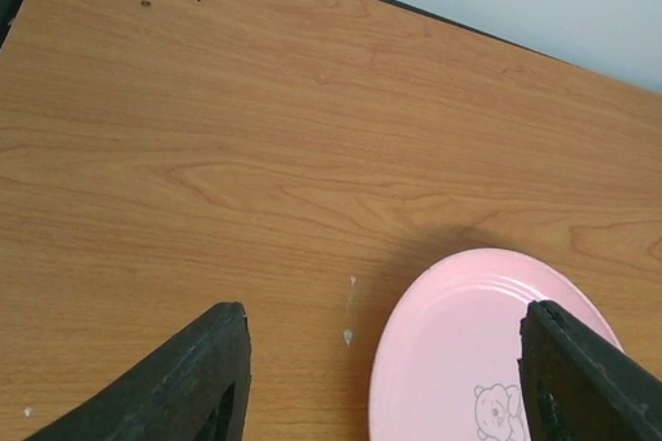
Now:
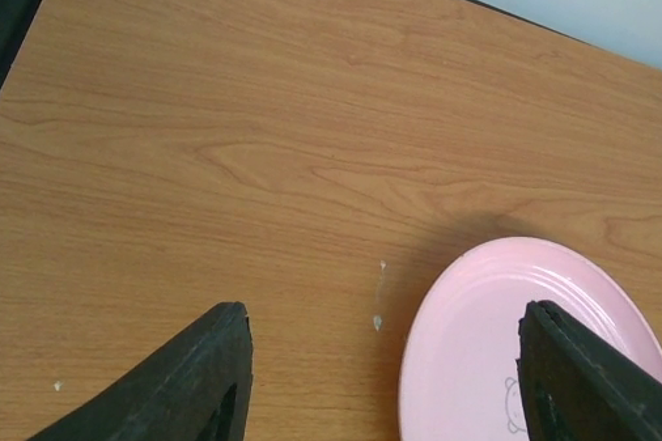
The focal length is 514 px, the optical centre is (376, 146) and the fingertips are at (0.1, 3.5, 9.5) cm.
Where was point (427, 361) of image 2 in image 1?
[396, 373]
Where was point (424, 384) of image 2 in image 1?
[394, 396]
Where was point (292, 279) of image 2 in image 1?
[263, 296]
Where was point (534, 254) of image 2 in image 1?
[501, 264]
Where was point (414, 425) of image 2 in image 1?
[384, 436]
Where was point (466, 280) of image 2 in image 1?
[434, 292]
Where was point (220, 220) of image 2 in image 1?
[191, 240]
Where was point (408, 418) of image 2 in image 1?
[379, 429]
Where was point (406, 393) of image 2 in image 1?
[376, 405]
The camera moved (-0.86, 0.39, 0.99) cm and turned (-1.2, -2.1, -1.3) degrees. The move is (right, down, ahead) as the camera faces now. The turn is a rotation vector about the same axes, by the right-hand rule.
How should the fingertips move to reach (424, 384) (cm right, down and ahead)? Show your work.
Same point in image 1: (394, 396)
Lens distortion: small
With the camera's turn undone = (394, 396) rotated by (1.2, 2.1, 1.3) degrees = (407, 384)
Shift in x = 407 - 424 = -17 px
Pixels from centre = 407 - 376 = 31 px
Depth = (focal length · move right - pixels from centre · move ahead) / shift = (514 · (-0.86) - 31 · 0.99) / (-17) = (-442.04 - 30.69) / (-17) = -472.73 / (-17) = 27.8 cm
Right of the camera = (x - centre x) · depth / focal length = (424 - 376) · 27.8 / 514 = 2.6 cm
Down from the camera = (y - centre y) · depth / focal length = (384 - 146) · 27.8 / 514 = 12.9 cm
From the fingertips = (right, down, depth) - fingertips = (2.6, 12.9, 27.8) - (0.1, 3.5, 9.5) = (2.5, 9.4, 18.3) cm
Between the fingers? no
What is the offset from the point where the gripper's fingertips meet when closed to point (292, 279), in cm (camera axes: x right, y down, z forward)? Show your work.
Same point in image 1: (263, 296)
Lens distortion: small
With the camera's turn undone = (263, 296) rotated by (1.2, 2.1, 1.3) degrees = (280, 281)
Shift in x = 280 - 292 = -12 px
Pixels from centre = 280 - 376 = -96 px
Depth = (focal length · move right - pixels from centre · move ahead) / shift = (514 · (-0.86) - (-96) · 0.99) / (-12) = (-442.04 - (-95.04)) / (-12) = -347 / (-12) = 28.9 cm
Right of the camera = (x - centre x) · depth / focal length = (292 - 376) · 28.9 / 514 = -4.7 cm
Down from the camera = (y - centre y) · depth / focal length = (279 - 146) · 28.9 / 514 = 7.5 cm
From the fingertips = (right, down, depth) - fingertips = (-4.7, 7.5, 28.9) - (0.1, 3.5, 9.5) = (-4.8, 4.0, 19.4) cm
Between the fingers? no
